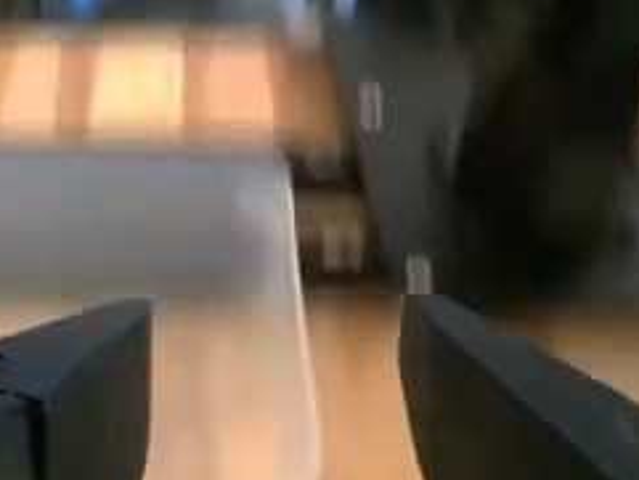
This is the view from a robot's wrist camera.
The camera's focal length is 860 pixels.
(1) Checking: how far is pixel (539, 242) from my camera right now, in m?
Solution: Estimated at 0.324 metres.
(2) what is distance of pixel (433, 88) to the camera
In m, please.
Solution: Estimated at 0.408 metres.
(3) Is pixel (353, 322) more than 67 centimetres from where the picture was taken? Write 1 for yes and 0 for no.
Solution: 0
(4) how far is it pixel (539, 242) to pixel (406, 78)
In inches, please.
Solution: About 4.9 inches.
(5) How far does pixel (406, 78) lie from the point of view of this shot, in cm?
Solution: Somewhere near 41.2 centimetres.
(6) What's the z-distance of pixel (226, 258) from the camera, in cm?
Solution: I'd say 28.4 centimetres.
